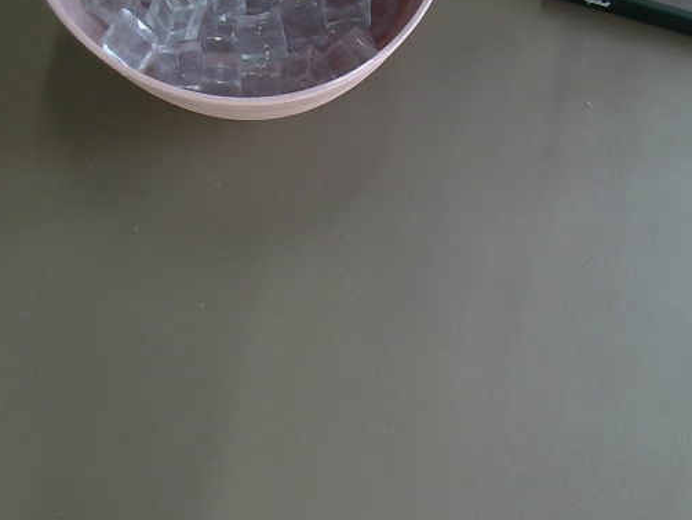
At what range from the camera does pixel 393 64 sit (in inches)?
15.42

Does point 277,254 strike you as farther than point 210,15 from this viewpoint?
Yes

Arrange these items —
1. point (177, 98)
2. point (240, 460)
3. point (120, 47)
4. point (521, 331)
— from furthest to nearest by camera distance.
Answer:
point (521, 331) → point (240, 460) → point (120, 47) → point (177, 98)

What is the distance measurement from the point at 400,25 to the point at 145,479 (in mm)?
271

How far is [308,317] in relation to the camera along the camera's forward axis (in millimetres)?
365

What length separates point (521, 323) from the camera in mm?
376

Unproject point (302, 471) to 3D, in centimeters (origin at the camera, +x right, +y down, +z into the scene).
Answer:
(-2.4, 11.8, 35.2)

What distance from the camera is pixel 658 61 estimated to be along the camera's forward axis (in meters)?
0.408

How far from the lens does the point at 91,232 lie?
360 mm

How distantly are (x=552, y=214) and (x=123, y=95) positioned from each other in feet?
0.865

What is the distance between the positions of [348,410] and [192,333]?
0.098 metres

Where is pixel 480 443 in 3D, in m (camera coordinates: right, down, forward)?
(0.077, 0.105, 0.363)

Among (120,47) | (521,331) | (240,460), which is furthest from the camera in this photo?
(521,331)

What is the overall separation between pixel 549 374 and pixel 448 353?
0.200 ft

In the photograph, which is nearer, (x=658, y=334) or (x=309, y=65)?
(x=309, y=65)

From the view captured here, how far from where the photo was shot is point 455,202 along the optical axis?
15.07 inches

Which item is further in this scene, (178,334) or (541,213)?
(541,213)

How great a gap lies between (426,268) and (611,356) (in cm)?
12.2

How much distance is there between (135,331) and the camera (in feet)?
1.164

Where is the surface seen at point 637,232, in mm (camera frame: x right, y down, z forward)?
(178, -17, 390)

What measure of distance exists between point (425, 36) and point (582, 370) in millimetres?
223

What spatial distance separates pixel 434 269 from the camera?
376mm

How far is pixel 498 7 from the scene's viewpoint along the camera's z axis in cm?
40.3
